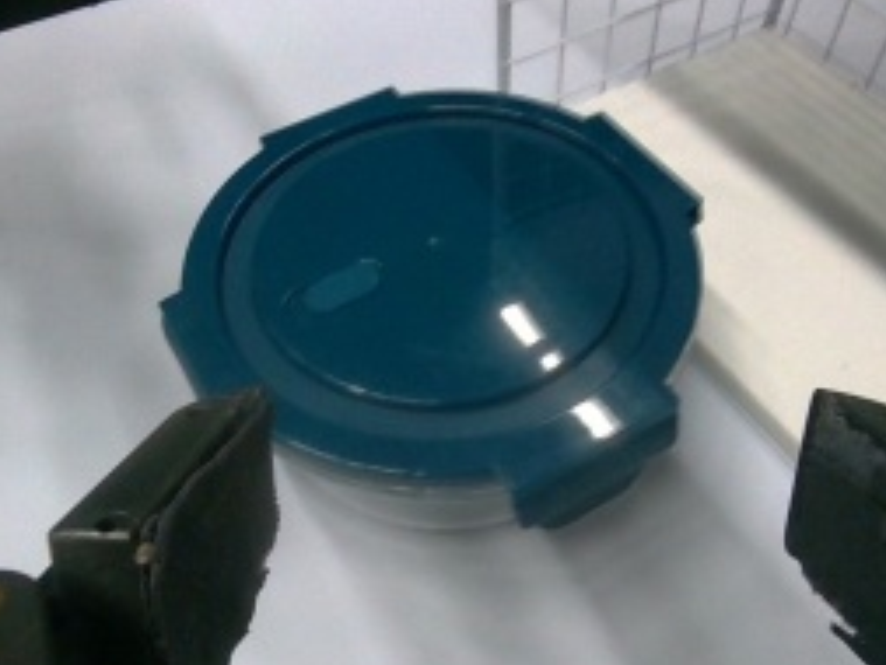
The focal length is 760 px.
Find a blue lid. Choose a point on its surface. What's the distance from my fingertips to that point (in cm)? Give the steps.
Where the fingertips would meet: pixel (517, 460), depth ≈ 11.2 cm
Blue lid: pixel (439, 281), depth ≈ 20.8 cm
Ahead = object depth - fingertip depth = 20.8 - 11.2 = 9.6 cm
Right of the fingertips ≈ -1.3 cm
Down from the fingertips ≈ -4.2 cm
Total distance = √(ahead² + right² + down²) = √(9.6² + (-1.3)² + (-4.2)²) = 10.6 cm
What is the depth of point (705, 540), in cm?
23.8
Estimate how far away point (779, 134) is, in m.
0.321
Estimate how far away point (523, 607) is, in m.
0.229
